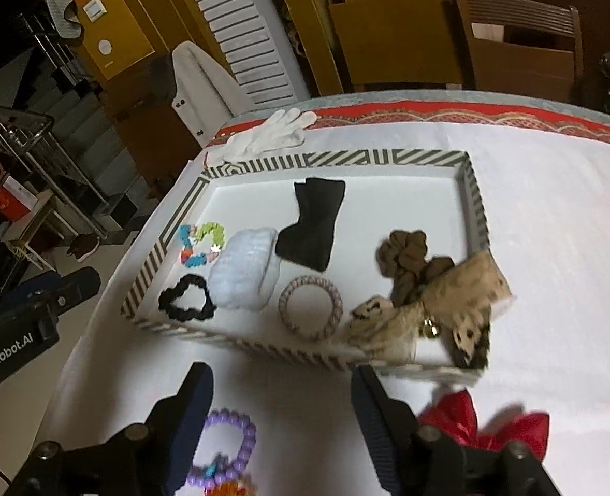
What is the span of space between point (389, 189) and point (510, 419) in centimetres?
25.0

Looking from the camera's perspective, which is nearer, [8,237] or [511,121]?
[511,121]

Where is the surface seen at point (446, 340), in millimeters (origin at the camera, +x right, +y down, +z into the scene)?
(106, 65, 212)

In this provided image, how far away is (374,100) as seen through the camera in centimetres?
48.9

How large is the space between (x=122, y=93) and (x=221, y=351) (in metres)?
1.06

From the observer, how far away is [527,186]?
28.8 centimetres

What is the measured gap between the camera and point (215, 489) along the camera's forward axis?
0.17 m

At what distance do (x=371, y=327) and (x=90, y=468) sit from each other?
0.618 feet

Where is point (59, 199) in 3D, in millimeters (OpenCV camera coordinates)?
(-1846, -445, 1880)

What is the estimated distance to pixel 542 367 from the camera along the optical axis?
176 mm

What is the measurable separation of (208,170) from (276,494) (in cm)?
38.3

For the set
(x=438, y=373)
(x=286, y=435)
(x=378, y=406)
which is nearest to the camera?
(x=378, y=406)

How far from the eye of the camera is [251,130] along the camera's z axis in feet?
1.66

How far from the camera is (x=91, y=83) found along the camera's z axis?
8.509 feet

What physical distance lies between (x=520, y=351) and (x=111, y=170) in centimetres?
260.3

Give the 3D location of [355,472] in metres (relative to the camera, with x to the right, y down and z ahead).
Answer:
(0.037, 0.147, 0.171)

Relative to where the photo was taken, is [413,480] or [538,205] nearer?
[413,480]

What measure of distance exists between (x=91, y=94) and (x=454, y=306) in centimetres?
369.3

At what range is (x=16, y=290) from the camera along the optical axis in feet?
0.46

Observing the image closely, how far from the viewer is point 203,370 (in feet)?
0.34

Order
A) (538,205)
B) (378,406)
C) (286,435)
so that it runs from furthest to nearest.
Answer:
(538,205)
(286,435)
(378,406)

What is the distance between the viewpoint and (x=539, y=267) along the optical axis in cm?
22.7

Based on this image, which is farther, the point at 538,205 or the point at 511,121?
the point at 511,121
